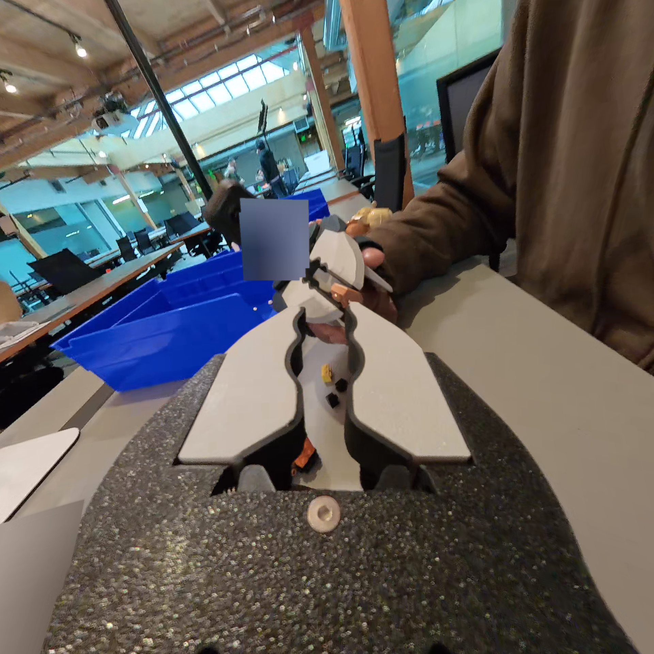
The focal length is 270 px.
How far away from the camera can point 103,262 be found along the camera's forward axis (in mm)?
4601

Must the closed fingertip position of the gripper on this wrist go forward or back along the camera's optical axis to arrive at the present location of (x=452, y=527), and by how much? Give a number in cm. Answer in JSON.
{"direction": "back", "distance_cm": 9.6}

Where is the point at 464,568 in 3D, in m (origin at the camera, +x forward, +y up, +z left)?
(0.043, -0.038, -0.022)

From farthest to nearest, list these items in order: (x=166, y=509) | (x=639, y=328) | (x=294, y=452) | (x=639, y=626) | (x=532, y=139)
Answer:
1. (x=532, y=139)
2. (x=639, y=328)
3. (x=639, y=626)
4. (x=294, y=452)
5. (x=166, y=509)

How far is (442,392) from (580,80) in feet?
0.90

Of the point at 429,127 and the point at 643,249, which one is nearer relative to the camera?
the point at 643,249

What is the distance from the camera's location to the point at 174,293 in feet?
1.72

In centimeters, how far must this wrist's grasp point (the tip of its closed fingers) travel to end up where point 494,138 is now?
30.8

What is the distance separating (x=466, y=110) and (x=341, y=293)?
2.887ft

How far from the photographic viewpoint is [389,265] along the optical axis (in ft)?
1.11

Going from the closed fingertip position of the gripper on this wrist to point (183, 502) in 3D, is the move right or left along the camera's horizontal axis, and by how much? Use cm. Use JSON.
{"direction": "left", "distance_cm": 2.8}

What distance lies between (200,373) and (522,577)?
8.6cm

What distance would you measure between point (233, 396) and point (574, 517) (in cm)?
18.2

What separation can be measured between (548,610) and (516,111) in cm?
37.7

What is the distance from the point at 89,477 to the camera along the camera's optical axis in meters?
0.28

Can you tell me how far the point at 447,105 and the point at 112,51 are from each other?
6143mm

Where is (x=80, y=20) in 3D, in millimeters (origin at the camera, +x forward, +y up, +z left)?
(3451, 3849, 3104)

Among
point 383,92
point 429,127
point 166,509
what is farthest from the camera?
point 429,127

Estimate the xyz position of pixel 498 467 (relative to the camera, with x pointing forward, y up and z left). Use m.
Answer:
(0.061, -0.031, -0.038)

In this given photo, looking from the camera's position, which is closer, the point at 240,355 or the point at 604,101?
the point at 240,355

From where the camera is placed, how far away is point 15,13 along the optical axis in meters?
3.05

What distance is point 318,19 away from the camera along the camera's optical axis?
4325 millimetres

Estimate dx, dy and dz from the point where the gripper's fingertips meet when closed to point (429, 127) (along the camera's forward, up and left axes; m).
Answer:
(4.005, 3.001, -1.543)

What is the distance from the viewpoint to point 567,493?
0.488ft

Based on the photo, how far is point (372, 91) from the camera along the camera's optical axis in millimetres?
1382

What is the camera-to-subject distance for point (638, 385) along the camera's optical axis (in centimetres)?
18.3

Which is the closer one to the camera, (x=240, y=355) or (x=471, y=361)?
(x=240, y=355)
